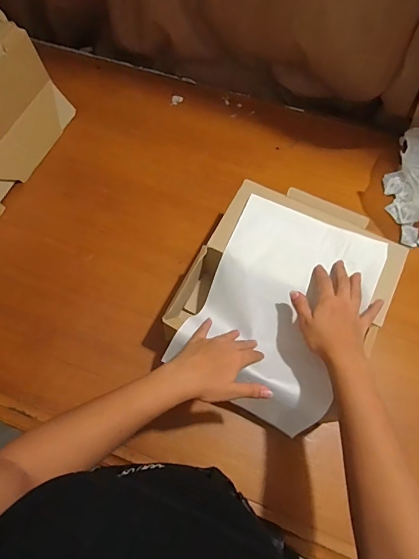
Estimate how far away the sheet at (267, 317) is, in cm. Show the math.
Endpoints: (332, 225), (235, 405)
True size ≈ 30.1 cm
Apparent size = √((332 − 235)² + (405 − 225)²) = 204 px
Focal length ≈ 380 px
Depth = focal length × true size ÷ apparent size = 380 × 30.1 ÷ 204 = 56.1 cm
